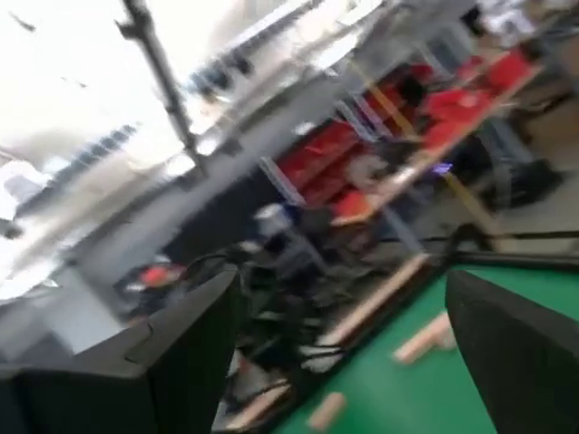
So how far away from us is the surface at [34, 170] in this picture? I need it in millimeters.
about 3749 millimeters
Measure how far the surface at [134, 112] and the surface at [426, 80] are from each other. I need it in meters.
about 2.896 meters
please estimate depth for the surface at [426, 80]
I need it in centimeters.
about 389.3 centimeters
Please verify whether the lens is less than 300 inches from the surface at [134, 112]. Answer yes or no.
yes
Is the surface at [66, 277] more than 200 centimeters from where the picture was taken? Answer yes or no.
yes
